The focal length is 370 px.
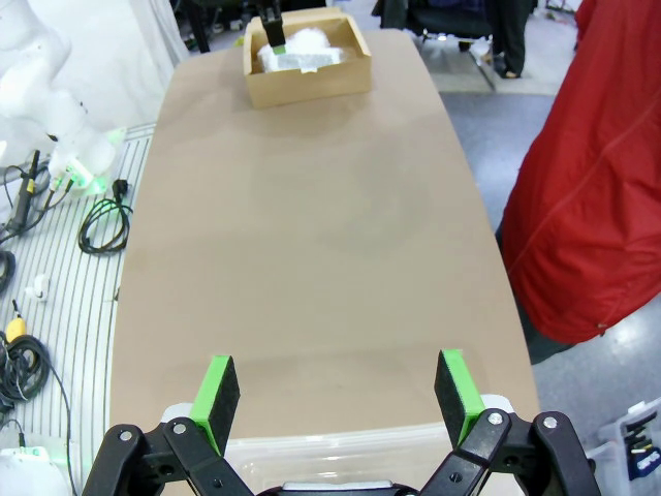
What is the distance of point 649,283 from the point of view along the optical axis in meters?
0.412

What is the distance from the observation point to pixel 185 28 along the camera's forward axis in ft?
7.980

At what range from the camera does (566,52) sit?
2.308m

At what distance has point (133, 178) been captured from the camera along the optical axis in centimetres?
83.2

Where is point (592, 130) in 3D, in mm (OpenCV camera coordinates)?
(356, -171, 404)

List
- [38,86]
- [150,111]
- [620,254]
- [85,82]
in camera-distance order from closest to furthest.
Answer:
[620,254] → [38,86] → [85,82] → [150,111]

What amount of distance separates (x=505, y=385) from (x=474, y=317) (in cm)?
10.4

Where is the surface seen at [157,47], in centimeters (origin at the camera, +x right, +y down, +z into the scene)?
(-92.2, -111.3, 163.4)

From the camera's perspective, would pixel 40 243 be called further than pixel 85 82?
No

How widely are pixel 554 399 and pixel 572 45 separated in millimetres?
2868

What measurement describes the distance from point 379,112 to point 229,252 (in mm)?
389

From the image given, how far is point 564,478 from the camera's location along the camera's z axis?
0.220 ft

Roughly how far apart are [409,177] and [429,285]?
0.638 feet

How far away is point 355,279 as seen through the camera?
1.723ft

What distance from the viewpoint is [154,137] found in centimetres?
70.3

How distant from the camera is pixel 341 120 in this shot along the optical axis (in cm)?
67.9

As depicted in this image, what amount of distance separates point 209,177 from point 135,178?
0.335 m

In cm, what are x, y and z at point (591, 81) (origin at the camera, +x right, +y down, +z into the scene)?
(35.2, -23.7, 38.1)

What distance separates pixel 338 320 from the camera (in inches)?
19.63

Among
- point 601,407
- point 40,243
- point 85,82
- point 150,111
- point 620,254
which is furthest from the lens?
point 150,111

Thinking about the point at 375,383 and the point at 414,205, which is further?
the point at 414,205

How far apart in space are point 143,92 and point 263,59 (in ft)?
4.703

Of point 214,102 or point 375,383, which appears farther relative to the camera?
point 214,102
